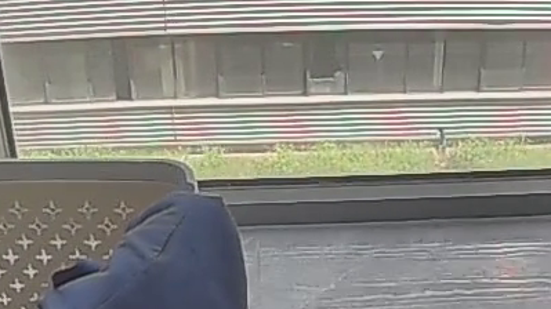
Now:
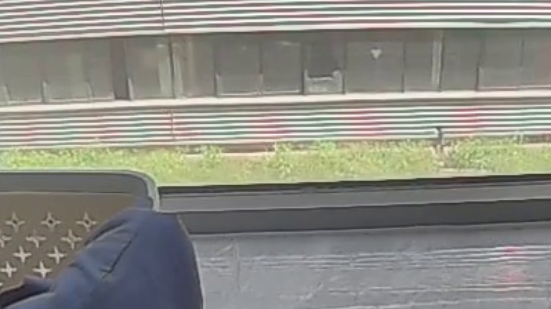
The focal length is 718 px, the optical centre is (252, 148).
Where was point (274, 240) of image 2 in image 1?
[288, 234]
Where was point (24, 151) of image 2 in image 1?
[36, 148]
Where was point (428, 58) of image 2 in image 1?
[444, 55]
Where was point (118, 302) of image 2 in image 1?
[169, 281]
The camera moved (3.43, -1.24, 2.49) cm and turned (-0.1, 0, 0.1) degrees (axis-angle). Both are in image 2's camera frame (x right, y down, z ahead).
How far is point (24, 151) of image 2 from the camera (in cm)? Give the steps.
Same point in image 1: (36, 148)
Lens distortion: too large to triangulate
Depth by eye ≈ 132.2 cm
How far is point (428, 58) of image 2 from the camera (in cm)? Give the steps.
Same point in image 1: (444, 55)
Lens distortion: small
Corrected for the turn = (444, 55) rotated by (0.1, 0, -0.1) degrees = (444, 53)
Disparity in x = 444 − 428 = 16 px
Pixels from centre = 444 − 252 = 192 px
Depth = (focal length × move right − pixels from centre × move ahead) ÷ disparity = (718 × 3.43 − 192 × 2.49) ÷ 16 = (2462.74 − 478.08) ÷ 16 = 1984.66 ÷ 16 = 124.0 cm
